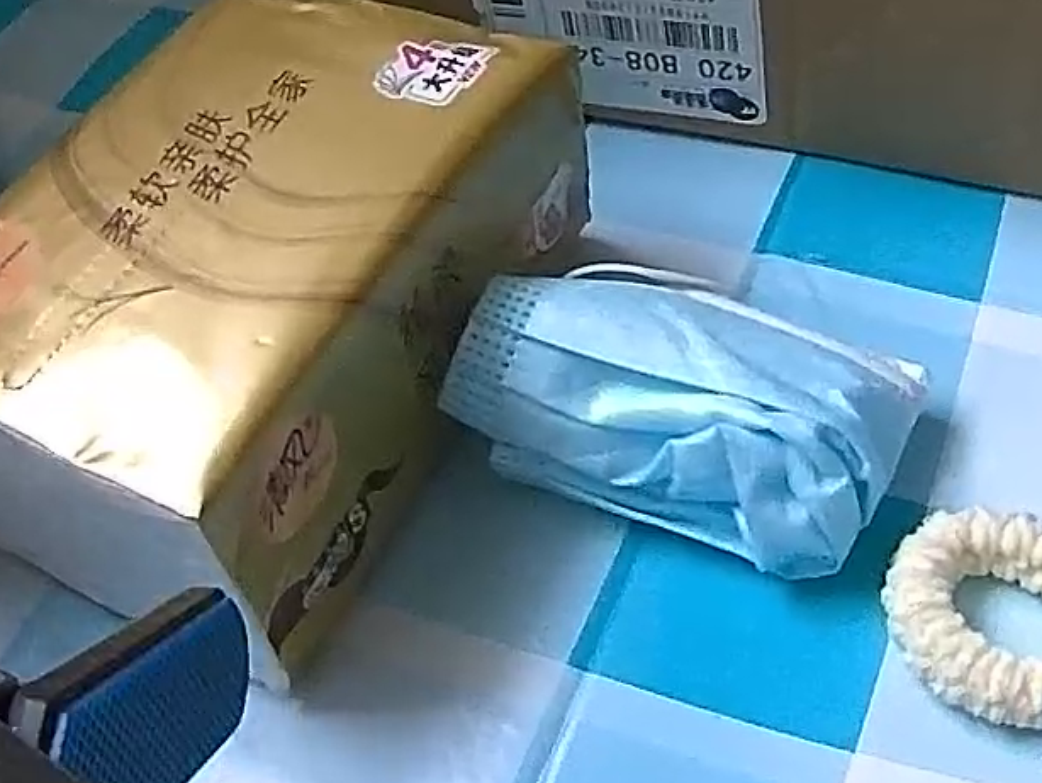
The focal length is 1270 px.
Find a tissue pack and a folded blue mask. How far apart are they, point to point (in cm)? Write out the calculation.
Tissue pack: at (228, 308), depth: about 20.6 cm
Folded blue mask: at (686, 427), depth: about 22.4 cm
Offset in the image plane: about 8.1 cm
Depth offset = 22.4 - 20.6 = 1.8 cm
Total distance = sqrt(offset in the image plane^2 + depth offset^2) = sqrt(8.1^2 + 1.8^2) = 8.3 cm
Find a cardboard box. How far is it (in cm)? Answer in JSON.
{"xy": [873, 70], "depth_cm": 28.8}
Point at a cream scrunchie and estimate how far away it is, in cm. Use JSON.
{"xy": [1000, 614], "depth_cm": 22.6}
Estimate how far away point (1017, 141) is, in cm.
29.1
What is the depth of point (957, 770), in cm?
20.6
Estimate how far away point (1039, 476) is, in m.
0.248
